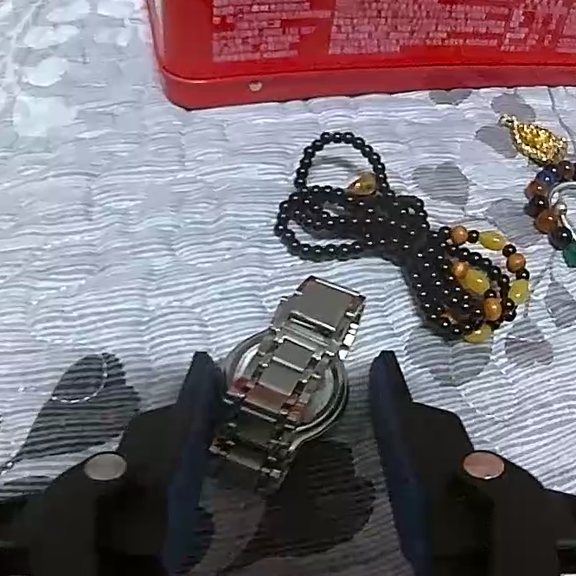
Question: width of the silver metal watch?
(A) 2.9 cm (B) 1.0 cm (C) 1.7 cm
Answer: (A) 2.9 cm

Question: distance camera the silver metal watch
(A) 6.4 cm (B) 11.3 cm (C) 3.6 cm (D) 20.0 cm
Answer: (B) 11.3 cm

